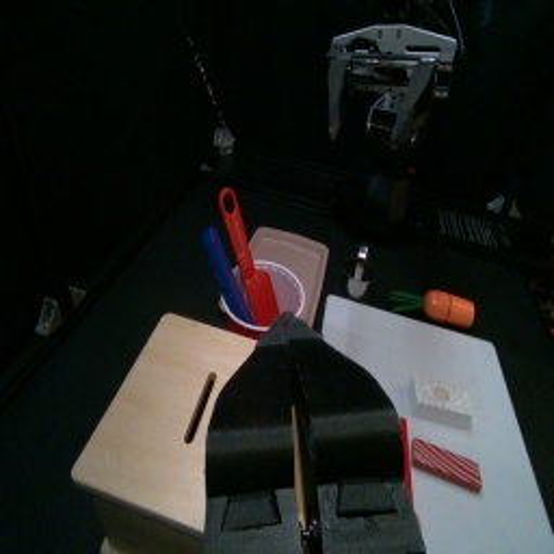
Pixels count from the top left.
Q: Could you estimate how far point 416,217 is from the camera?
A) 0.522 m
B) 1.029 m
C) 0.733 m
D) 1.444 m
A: C) 0.733 m
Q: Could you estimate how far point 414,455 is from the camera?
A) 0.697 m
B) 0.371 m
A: B) 0.371 m
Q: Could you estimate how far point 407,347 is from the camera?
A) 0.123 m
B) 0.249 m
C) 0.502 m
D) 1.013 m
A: C) 0.502 m
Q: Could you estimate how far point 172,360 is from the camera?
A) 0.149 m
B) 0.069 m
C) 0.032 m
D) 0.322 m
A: D) 0.322 m
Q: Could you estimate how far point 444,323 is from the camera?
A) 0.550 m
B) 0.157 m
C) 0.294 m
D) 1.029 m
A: A) 0.550 m
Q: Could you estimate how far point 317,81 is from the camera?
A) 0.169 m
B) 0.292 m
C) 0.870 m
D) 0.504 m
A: C) 0.870 m
